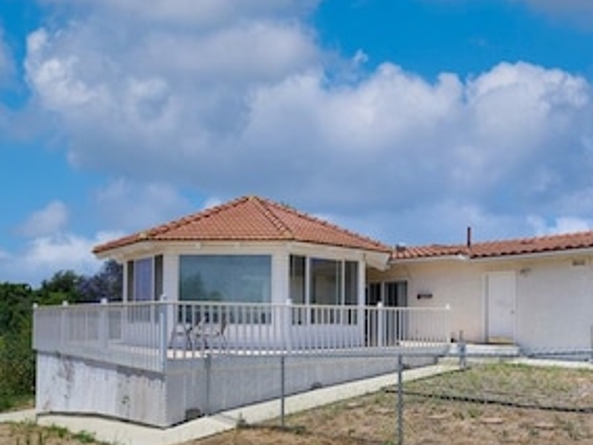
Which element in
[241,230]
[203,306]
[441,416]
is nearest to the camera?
[441,416]

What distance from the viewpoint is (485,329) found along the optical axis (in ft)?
64.0

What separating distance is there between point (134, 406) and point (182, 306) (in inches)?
78.5

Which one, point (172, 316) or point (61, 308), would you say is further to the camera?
point (61, 308)

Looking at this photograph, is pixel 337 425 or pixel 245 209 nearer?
pixel 337 425

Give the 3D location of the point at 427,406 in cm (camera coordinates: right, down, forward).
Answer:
(214, 302, 1147)

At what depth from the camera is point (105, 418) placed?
46.0ft

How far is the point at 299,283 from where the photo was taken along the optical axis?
1654cm

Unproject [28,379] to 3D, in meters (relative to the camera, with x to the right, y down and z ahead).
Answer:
(-10.18, 6.02, 27.46)

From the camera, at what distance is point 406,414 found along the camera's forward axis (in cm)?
1088

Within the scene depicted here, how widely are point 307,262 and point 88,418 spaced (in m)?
5.85

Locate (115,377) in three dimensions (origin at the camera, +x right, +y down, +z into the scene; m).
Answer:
(-3.45, 2.98, 13.72)

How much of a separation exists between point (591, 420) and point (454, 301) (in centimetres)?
1052

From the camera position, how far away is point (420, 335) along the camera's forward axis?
66.0ft

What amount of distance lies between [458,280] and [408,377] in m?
6.20

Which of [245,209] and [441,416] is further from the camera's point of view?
[245,209]

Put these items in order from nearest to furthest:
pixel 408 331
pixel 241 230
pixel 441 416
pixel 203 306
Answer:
1. pixel 441 416
2. pixel 203 306
3. pixel 241 230
4. pixel 408 331

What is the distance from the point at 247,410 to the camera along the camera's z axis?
40.8ft

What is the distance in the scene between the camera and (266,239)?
626 inches

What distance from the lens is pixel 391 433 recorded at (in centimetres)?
978

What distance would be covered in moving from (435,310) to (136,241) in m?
8.14

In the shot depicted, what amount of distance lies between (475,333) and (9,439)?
478 inches

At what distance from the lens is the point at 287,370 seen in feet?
44.8
